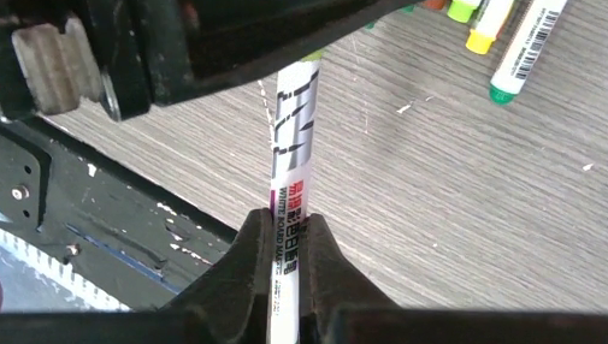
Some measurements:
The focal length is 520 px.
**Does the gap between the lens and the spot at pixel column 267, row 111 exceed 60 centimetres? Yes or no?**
no

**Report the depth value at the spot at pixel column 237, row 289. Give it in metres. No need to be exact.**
The camera is separated from the spot at pixel column 237, row 289 by 0.09 metres.

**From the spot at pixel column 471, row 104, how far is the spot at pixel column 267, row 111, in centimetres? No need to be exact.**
Measured in 3D, the distance from the spot at pixel column 471, row 104 to the spot at pixel column 267, row 111 is 10 centimetres.

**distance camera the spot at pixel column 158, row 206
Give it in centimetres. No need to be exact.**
The spot at pixel column 158, row 206 lies at roughly 32 centimetres from the camera.

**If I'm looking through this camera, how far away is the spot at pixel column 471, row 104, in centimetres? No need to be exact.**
Relative to the camera, the spot at pixel column 471, row 104 sits at a depth of 22 centimetres.

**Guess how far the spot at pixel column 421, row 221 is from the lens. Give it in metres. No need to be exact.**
Looking through the camera, the spot at pixel column 421, row 221 is about 0.26 metres away.

